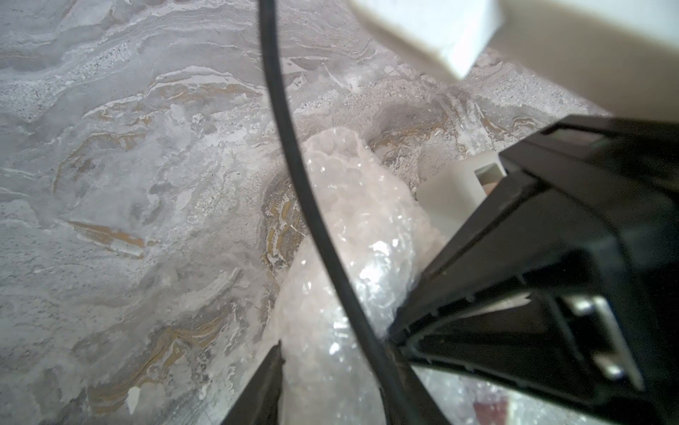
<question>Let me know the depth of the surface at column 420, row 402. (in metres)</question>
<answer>around 0.064 m</answer>
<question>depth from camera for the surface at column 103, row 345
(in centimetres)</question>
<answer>around 14.1 cm</answer>
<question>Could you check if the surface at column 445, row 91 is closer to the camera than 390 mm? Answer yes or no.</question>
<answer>yes</answer>
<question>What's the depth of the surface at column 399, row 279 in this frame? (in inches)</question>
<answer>around 3.7 in</answer>
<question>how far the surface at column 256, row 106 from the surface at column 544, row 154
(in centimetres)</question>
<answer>around 19.4 cm</answer>
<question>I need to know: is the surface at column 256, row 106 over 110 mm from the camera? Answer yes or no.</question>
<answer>yes</answer>
